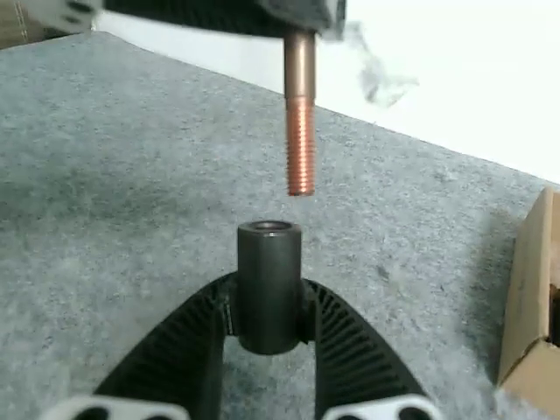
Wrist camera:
| the short black cylindrical metal sleeve located at (269, 259) physical width | 1.9 cm |
| the short black cylindrical metal sleeve located at (269, 259) camera depth | 11.0 cm |
| the short black cylindrical metal sleeve located at (269, 259) maximum length | 3.9 cm |
